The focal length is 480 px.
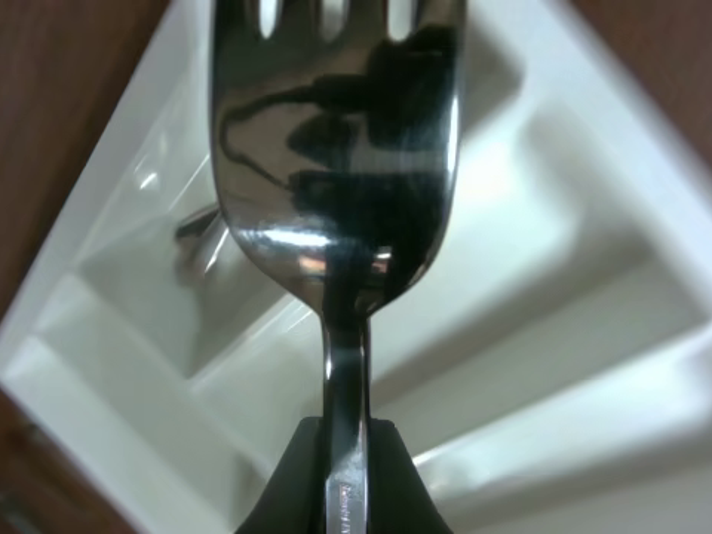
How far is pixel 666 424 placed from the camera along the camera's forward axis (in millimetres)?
234

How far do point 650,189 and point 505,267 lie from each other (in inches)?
3.29

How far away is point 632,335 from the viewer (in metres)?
0.187

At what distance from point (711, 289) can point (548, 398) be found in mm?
72

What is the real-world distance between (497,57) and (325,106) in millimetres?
102

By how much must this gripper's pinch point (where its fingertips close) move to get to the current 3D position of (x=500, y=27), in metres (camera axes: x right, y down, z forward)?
(0.048, -0.110, 0.056)

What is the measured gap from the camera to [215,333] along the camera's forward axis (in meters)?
0.290

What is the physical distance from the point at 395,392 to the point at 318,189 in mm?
226

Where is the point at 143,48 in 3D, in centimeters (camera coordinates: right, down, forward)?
(-11.5, -11.8, 25.4)

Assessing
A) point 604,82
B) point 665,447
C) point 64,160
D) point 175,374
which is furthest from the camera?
point 64,160

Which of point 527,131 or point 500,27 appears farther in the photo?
point 527,131

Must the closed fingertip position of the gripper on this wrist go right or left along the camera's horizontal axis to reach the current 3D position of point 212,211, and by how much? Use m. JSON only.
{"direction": "left", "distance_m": 0.080}

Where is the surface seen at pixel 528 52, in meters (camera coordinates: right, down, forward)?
(0.054, -0.067, 0.152)

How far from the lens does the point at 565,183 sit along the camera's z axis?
0.206m

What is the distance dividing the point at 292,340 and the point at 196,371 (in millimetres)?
60

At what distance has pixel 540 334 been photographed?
0.230 m

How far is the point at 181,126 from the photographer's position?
230mm

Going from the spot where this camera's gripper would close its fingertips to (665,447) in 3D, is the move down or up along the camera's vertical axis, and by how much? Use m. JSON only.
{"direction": "down", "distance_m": 0.054}

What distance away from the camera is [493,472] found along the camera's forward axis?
287 millimetres

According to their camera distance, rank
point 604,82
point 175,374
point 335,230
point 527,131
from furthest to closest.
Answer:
point 175,374
point 527,131
point 604,82
point 335,230

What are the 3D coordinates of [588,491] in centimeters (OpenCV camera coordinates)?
(12.6, 12.3, 26.4)

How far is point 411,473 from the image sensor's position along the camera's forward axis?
0.229 ft

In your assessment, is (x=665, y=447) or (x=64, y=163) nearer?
(x=665, y=447)

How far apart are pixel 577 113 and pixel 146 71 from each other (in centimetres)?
16.9

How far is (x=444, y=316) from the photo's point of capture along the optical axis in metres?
0.255

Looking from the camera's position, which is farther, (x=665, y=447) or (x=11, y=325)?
(x=11, y=325)

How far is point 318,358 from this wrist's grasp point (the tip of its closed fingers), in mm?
208
